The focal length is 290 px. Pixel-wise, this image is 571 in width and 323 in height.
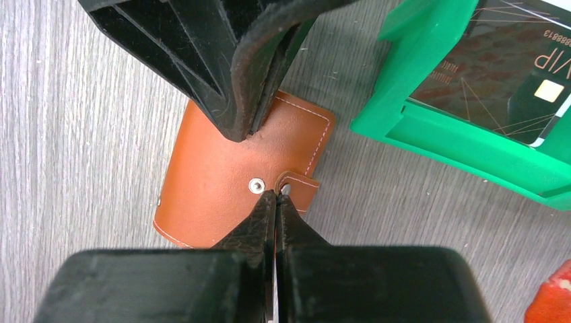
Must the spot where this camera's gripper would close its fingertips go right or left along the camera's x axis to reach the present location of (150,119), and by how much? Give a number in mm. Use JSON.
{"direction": "left", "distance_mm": 77}

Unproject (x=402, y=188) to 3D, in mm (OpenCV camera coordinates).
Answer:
(75, 14, 181)

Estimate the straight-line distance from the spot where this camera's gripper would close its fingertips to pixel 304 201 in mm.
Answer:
16

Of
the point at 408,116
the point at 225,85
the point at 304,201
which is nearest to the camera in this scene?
the point at 225,85

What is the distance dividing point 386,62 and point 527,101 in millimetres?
74

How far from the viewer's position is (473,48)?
14.2 cm

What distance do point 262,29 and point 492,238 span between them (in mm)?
207

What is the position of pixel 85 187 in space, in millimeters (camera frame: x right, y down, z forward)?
(-127, 14, 187)

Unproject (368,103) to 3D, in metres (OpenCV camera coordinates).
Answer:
(0.038, -0.027, 0.128)

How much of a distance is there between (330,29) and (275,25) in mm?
123

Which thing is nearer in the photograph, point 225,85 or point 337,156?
point 225,85

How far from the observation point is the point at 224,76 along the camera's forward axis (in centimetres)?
10.3

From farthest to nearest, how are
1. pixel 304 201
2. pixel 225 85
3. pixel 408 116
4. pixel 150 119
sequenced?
pixel 150 119
pixel 304 201
pixel 408 116
pixel 225 85

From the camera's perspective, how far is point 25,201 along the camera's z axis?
0.191 metres

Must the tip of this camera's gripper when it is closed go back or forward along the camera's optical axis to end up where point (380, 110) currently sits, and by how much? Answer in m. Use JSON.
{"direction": "back", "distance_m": 0.024}

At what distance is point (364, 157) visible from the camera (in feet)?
0.582

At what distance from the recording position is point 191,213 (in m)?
0.164

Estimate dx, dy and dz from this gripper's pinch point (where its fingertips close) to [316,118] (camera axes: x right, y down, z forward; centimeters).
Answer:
(2.1, -4.2, 0.2)

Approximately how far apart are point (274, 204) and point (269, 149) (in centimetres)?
3.8

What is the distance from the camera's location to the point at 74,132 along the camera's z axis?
0.587 feet

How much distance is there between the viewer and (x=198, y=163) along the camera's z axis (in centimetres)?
15.9

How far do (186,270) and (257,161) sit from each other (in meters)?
0.124

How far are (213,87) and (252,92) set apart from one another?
0.070 feet

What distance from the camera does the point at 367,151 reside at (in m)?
0.177

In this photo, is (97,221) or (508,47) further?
(97,221)

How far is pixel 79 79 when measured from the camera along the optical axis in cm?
17.1
